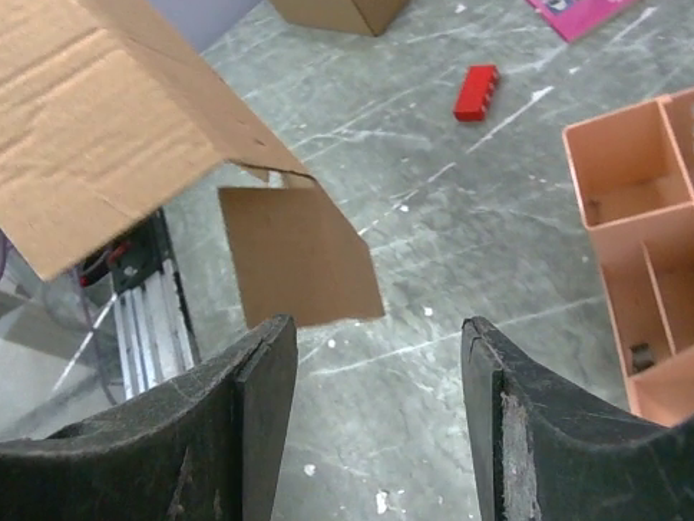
depth to the surface at (x=568, y=89) - 49.1 cm.
estimated depth of the surface at (x=218, y=63) - 84.0 cm.
deeper object, the surface at (x=547, y=326) vs the surface at (x=304, y=429) - The surface at (x=304, y=429).
the surface at (x=499, y=510) camera range - 10.2 cm.
further back: the surface at (x=409, y=482) or the surface at (x=280, y=395) - The surface at (x=409, y=482).
line length the surface at (x=304, y=429) to the surface at (x=547, y=326) - 21.7 cm.
